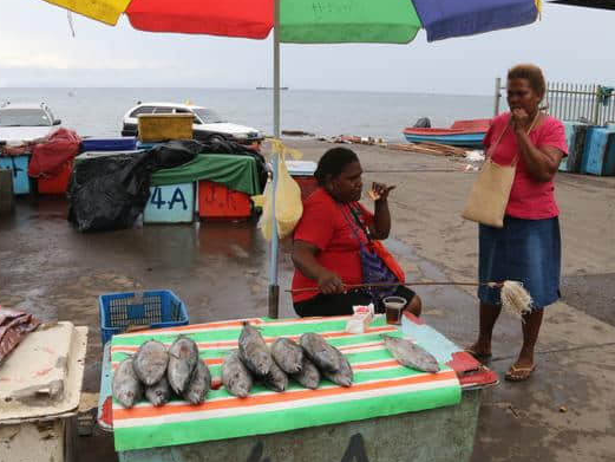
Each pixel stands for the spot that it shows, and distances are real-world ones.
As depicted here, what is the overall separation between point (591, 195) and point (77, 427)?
35.4 feet

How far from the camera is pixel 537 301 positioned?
12.2 ft

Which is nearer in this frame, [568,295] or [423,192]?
[568,295]

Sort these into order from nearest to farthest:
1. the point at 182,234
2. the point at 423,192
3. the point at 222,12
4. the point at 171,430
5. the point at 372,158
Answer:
the point at 171,430
the point at 222,12
the point at 182,234
the point at 423,192
the point at 372,158

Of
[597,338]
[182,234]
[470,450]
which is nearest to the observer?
[470,450]

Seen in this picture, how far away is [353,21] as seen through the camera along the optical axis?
3.44m

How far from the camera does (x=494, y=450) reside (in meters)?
3.15

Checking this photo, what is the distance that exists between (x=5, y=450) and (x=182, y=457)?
658 mm

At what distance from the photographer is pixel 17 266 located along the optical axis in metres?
6.15

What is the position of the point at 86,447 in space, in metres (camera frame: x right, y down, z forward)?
(-1.17, 1.14, 3.05)

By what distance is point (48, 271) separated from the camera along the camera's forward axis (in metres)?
6.01

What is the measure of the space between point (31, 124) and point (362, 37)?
13613 mm

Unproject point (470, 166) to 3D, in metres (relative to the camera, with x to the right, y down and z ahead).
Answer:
(4.38, -1.75, 15.54)

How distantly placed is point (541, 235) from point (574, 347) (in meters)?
1.38

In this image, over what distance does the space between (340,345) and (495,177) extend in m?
1.59

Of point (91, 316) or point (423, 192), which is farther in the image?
point (423, 192)

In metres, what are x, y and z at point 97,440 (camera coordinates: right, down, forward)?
(-1.13, 1.13, 3.11)

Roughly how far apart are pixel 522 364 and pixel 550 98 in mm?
15635

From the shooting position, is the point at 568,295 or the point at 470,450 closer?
the point at 470,450

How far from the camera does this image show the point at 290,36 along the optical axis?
11.3 feet

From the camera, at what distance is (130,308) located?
147 inches

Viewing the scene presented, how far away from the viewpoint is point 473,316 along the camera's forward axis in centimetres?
517

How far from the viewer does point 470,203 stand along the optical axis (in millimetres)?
3760
